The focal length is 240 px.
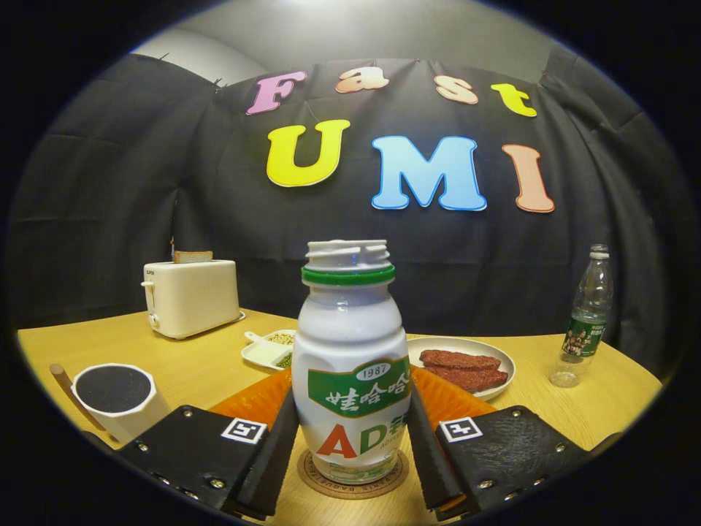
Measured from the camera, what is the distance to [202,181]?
96.6 centimetres

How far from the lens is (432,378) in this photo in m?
0.111

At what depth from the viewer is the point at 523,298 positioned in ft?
1.969

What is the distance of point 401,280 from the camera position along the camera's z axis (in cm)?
71.2

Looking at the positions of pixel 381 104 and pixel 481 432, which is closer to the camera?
pixel 481 432

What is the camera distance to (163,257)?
94.3 centimetres

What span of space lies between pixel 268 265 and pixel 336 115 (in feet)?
2.434

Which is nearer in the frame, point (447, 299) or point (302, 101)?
point (447, 299)

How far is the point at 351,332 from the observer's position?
0.278ft

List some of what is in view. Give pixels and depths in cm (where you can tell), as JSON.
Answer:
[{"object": "toaster", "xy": [191, 296], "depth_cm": 45.5}, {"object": "water bottle", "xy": [584, 317]}, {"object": "orange mat", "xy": [255, 402], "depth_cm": 8.8}, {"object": "round coaster", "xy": [353, 490]}, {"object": "white cup", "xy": [117, 399]}]

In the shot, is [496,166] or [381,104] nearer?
[496,166]

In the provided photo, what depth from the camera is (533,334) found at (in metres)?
0.582

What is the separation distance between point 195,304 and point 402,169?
0.745 m

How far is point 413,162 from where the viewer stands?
2.321 ft

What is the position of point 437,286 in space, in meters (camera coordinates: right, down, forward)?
(0.261, 0.080, 0.680)

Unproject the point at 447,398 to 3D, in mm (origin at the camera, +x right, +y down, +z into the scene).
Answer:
(46, 73, 89)

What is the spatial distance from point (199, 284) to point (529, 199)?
991 mm

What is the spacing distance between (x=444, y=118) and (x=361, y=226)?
57.6 centimetres
